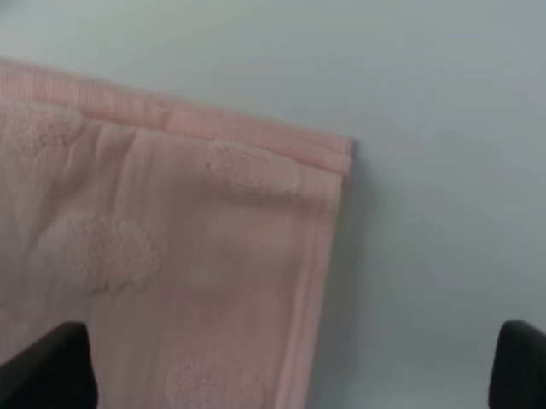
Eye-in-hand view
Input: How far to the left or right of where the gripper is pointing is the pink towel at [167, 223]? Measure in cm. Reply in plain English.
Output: Roughly 4.2 cm to the left for the pink towel at [167, 223].
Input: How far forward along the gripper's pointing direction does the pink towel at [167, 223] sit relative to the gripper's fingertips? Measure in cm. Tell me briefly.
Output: 8.7 cm more.
